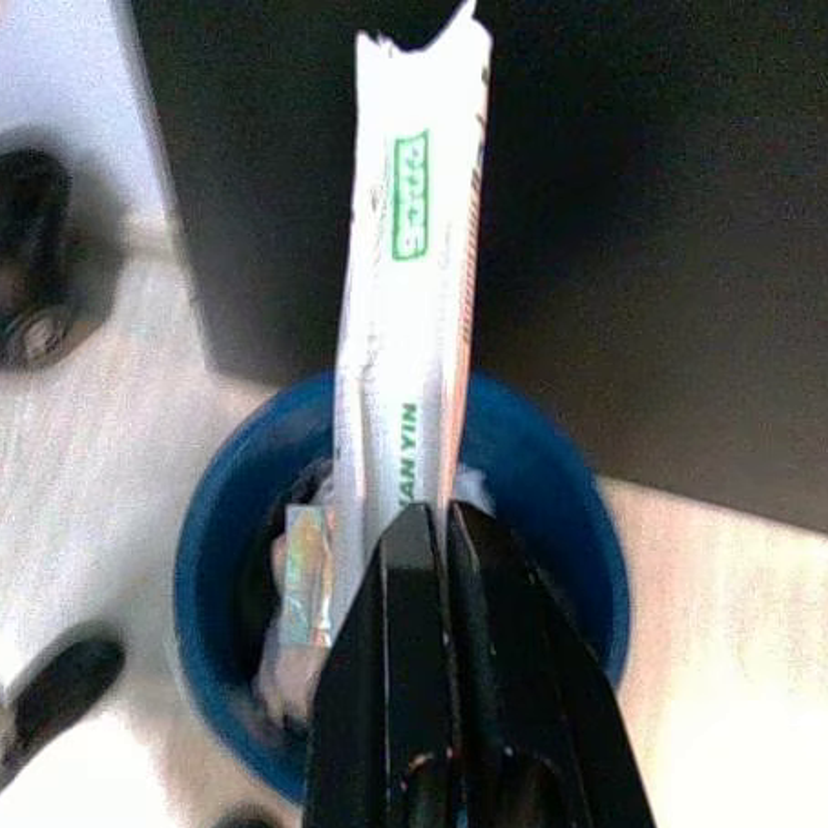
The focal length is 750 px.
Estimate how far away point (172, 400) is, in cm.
75.1
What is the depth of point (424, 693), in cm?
7.2
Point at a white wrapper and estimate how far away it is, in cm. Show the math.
Location: (405, 329)
Opposite edges: (343, 311), (471, 319)
Span in the image = √((471 - 343)² + (319 - 311)²) = 128 px
Actual span ≈ 2.2 cm
Distance from the camera = focal length × actual span / span in the image = 750 × 2.2 / 128 = 12.9 cm
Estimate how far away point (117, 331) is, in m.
0.758
